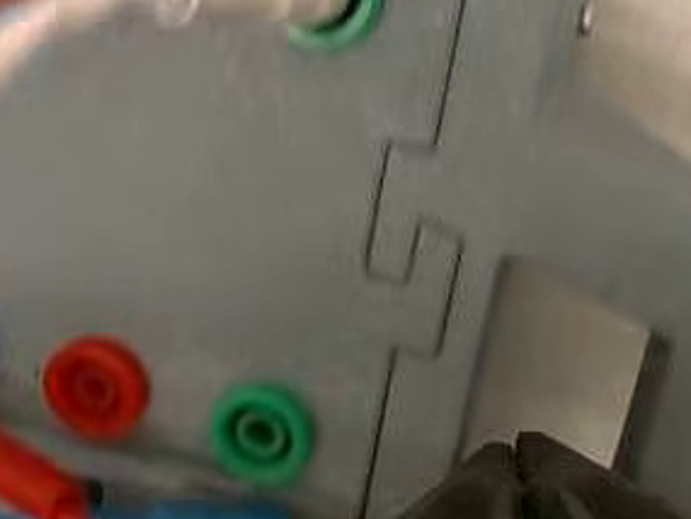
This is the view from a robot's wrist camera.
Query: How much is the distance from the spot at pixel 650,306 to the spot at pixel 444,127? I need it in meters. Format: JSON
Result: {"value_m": 0.032}
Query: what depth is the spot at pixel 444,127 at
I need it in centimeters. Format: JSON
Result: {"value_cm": 12.1}
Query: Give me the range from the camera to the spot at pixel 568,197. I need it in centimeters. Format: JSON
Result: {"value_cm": 11.9}
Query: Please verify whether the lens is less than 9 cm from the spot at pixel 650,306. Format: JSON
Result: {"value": false}
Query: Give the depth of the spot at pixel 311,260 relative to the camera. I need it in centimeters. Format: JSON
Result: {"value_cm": 13.0}
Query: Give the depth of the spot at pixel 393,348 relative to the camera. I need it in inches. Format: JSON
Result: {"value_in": 5.2}
